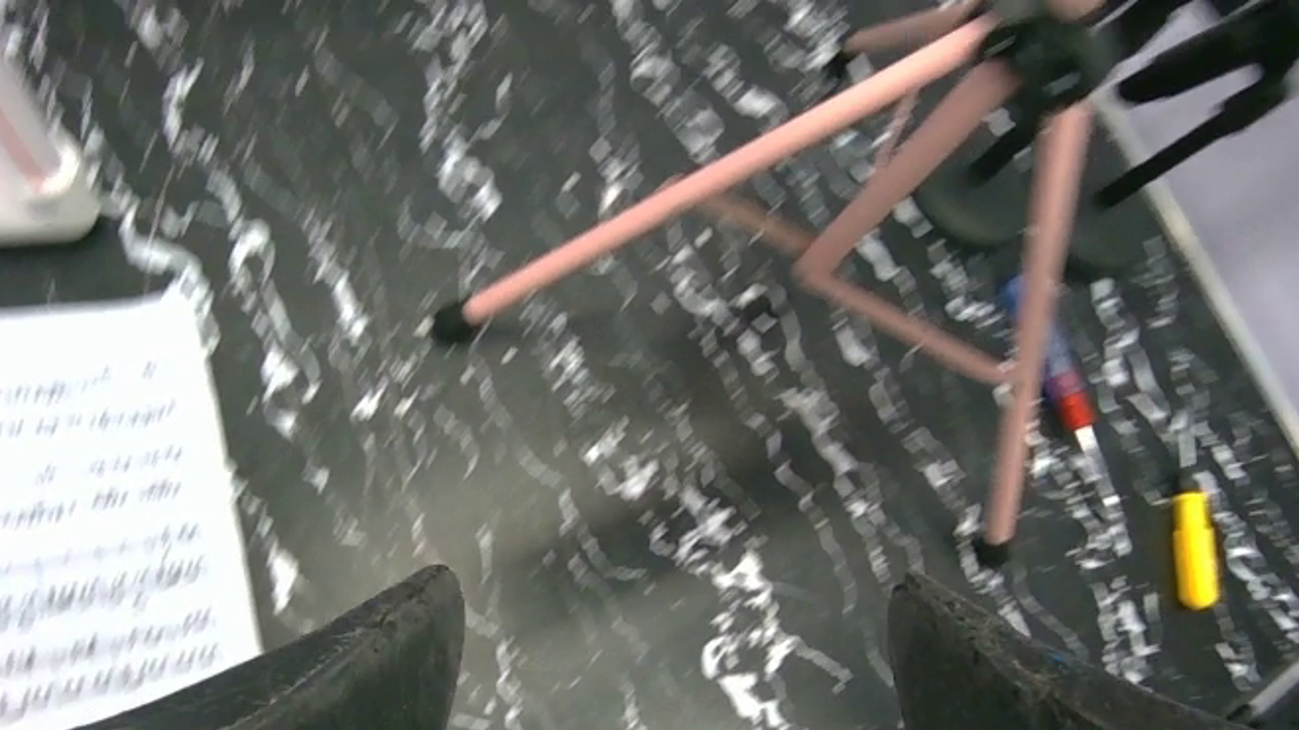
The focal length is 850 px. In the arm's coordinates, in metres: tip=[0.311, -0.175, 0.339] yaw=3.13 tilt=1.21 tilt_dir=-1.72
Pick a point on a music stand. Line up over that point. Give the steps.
Music stand: pixel (14, 201)
Spot straight below the gripper: (468, 694)
Offset right in the image: about -0.230 m
Offset up in the image: about 0.216 m
Image right, in the arm's axes = (cos(yaw), sin(yaw)) = (cos(3.13), sin(3.13)) = (-1.000, 0.012)
Image up, in the arm's axes = (-sin(yaw), cos(yaw)) = (-0.012, -1.000)
Move = offset right * image right + offset up * image up = -0.230 * (-1.000, 0.012) + 0.216 * (-0.012, -1.000) = (0.227, -0.219) m
Target = tip + move = (0.311, -0.175) + (0.227, -0.219) = (0.538, -0.394) m
Distance to move = sqrt(0.227^2 + (-0.219)^2) = 0.315 m
Lined up before moving (within 0.02 m)? 0.315 >= 0.02, so no
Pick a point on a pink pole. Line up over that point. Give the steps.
Pink pole: pixel (924, 67)
Spot straight below the gripper: (468, 694)
Offset right in the image: about 0.137 m
Offset up in the image: about 0.236 m
Image right, in the arm's axes = (cos(yaw), sin(yaw)) = (cos(3.13), sin(3.13)) = (-1.000, 0.012)
Image up, in the arm's axes = (-sin(yaw), cos(yaw)) = (-0.012, -1.000)
Move = offset right * image right + offset up * image up = 0.137 * (-1.000, 0.012) + 0.236 * (-0.012, -1.000) = (-0.140, -0.234) m
Target = tip + move = (0.311, -0.175) + (-0.140, -0.234) = (0.171, -0.409) m
Distance to move = sqrt((-0.140)^2 + (-0.234)^2) = 0.273 m
Lined up before moving (within 0.02 m)? 0.273 >= 0.02, so no
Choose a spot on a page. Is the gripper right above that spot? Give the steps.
Page: pixel (60, 605)
Spot straight below the gripper: (468, 694)
Offset right in the image: about -0.187 m
Offset up in the image: about 0.035 m
Image right, in the arm's axes = (cos(yaw), sin(yaw)) = (cos(3.13), sin(3.13)) = (-1.000, 0.012)
Image up, in the arm's axes = (-sin(yaw), cos(yaw)) = (-0.012, -1.000)
Move = offset right * image right + offset up * image up = -0.187 * (-1.000, 0.012) + 0.035 * (-0.012, -1.000) = (0.187, -0.037) m
Target = tip + move = (0.311, -0.175) + (0.187, -0.037) = (0.498, -0.212) m
Distance to move = sqrt(0.187^2 + (-0.037)^2) = 0.191 m
Lined up (within 0.02 m)? 0.191 >= 0.02, so no
